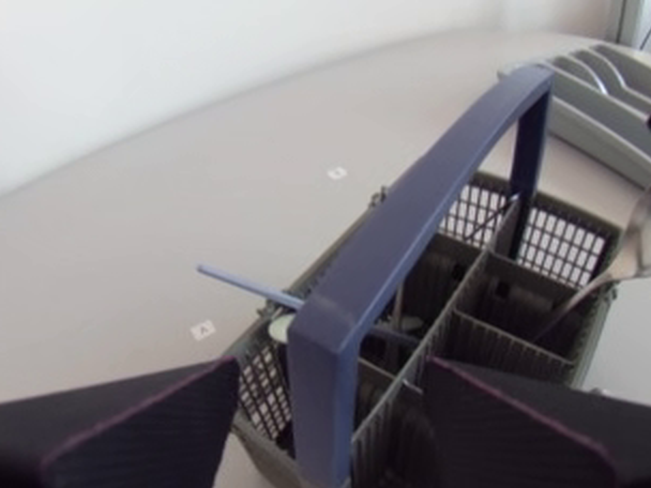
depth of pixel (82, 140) 60.6 centimeters
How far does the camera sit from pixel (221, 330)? 38.0 centimeters
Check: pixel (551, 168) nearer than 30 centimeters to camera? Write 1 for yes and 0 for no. 0
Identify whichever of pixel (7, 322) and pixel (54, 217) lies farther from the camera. Pixel (54, 217)
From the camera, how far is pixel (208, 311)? 39.7 centimeters
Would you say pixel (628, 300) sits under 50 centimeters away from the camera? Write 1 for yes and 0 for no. 1
